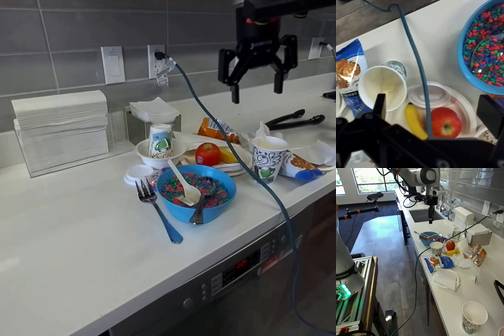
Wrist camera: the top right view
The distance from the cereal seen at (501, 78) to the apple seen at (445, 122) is 5.4 in.
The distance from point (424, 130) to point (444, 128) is 2.5 in.
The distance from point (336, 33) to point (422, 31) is 48.3 in.
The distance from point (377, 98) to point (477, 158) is 3.6 in.
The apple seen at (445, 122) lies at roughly 14.5 in from the camera.
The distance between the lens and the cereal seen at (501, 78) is 13.6 in.
